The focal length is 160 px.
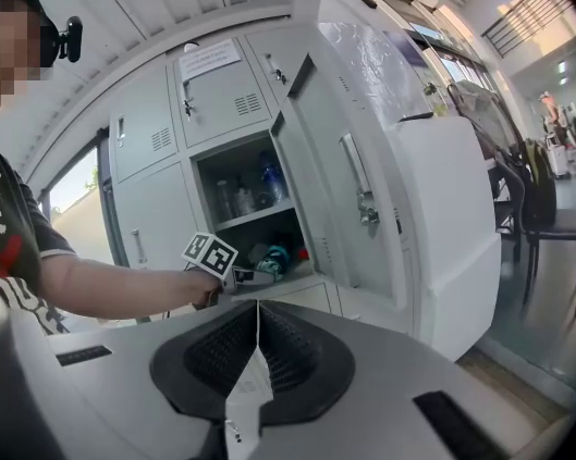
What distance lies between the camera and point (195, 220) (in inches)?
15.97

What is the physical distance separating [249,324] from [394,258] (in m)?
0.20

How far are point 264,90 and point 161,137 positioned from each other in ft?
1.15

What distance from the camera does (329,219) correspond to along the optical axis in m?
0.31

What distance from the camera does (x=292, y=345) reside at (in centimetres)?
7.8

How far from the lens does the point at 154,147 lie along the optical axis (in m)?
0.37

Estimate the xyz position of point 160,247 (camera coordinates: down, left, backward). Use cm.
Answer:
(5.8, 37.3, -40.1)

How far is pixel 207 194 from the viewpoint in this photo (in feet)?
1.49

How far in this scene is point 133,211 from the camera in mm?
382

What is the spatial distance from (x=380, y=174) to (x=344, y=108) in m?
0.10

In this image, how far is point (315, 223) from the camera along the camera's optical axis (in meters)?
0.40

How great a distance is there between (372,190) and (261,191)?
0.52 meters

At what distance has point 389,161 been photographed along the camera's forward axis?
1.444ft

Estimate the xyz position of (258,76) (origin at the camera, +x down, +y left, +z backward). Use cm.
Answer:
(-47.5, 7.5, -38.3)

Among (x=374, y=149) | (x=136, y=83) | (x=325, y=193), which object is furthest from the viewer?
(x=136, y=83)

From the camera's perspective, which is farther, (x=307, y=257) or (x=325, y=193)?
(x=307, y=257)

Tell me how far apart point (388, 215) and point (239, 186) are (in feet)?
1.82

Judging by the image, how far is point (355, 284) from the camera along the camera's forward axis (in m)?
0.31

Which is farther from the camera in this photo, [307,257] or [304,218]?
[307,257]

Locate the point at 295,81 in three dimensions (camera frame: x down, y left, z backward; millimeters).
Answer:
(-268, -23, -234)

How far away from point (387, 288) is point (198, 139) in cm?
55.5

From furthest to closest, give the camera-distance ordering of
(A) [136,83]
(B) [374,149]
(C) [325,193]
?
1. (A) [136,83]
2. (C) [325,193]
3. (B) [374,149]

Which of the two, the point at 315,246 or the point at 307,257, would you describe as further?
the point at 307,257
